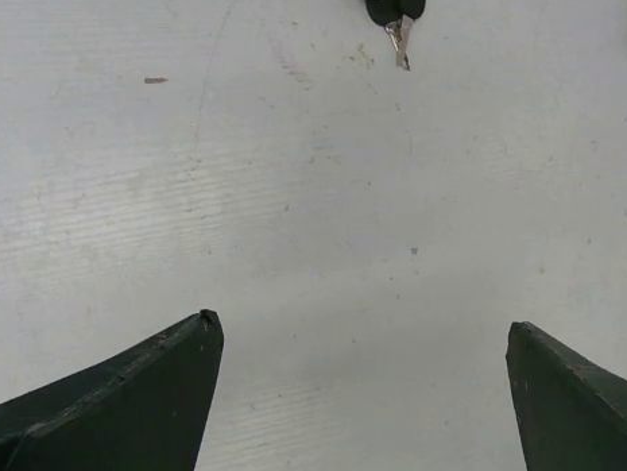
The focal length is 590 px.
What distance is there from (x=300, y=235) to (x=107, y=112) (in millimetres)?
129

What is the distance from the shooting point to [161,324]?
1.132 feet

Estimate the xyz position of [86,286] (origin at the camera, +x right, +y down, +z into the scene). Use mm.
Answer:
(-125, 29, 340)

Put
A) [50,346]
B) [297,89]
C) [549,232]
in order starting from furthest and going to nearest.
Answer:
[549,232] → [297,89] → [50,346]

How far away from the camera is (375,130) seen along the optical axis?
0.373 metres

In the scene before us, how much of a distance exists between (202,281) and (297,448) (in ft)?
0.381

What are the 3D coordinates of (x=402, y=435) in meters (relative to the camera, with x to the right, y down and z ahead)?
(0.057, 0.128, 0.364)

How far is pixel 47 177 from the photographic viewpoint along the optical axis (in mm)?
340

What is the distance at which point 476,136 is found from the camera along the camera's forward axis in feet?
1.261

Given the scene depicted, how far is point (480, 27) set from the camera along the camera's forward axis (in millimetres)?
389

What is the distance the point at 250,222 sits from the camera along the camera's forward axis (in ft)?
1.171

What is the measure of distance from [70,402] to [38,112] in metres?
0.289

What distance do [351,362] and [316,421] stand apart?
0.137ft

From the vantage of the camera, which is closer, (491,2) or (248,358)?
(248,358)

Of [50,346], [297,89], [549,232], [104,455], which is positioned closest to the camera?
[104,455]

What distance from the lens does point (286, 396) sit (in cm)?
35.4

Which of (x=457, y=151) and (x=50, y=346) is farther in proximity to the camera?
(x=457, y=151)

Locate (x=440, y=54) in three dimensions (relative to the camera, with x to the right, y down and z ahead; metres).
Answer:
(0.084, -0.119, 0.383)

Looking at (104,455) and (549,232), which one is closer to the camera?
(104,455)

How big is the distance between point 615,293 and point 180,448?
1.198 feet

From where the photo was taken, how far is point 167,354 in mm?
120

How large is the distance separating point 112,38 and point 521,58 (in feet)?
0.850

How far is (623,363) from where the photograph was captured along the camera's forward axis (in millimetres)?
394
